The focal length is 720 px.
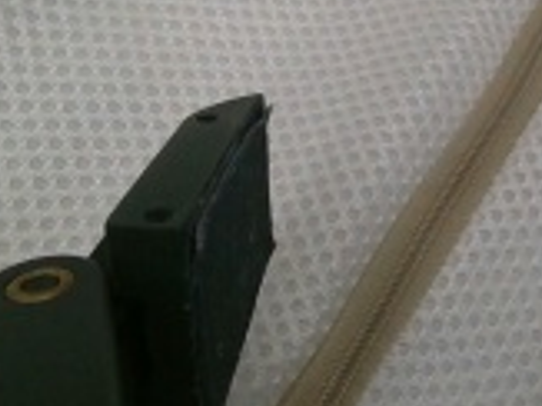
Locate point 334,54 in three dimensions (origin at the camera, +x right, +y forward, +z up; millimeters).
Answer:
(14, 158, 33)

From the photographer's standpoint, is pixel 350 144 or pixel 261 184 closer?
pixel 261 184

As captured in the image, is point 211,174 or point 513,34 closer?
point 211,174

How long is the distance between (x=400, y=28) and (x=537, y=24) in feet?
0.11

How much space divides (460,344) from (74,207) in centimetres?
7.8

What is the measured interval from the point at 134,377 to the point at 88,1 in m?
0.10

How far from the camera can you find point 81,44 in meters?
0.15

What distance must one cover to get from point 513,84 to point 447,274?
0.05m

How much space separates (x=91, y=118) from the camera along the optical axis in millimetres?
147

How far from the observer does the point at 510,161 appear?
0.15 m

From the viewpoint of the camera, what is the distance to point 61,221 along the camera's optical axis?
14.1cm

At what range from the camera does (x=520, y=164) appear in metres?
0.15

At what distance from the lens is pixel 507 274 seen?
0.483 ft

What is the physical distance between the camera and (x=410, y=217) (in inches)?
5.80

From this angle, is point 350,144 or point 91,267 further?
point 350,144

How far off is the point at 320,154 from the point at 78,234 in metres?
0.05

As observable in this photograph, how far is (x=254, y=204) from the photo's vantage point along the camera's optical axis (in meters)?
0.10

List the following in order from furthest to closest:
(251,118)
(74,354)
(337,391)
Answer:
(337,391) > (251,118) > (74,354)

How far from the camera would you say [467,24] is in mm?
163

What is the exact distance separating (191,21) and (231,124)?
0.07m

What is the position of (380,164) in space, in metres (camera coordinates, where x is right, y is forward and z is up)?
(0.023, 0.151, 0.008)

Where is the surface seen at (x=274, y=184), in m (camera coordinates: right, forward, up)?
(0.001, 0.147, 0.004)

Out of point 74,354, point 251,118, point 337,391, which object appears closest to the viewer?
point 74,354
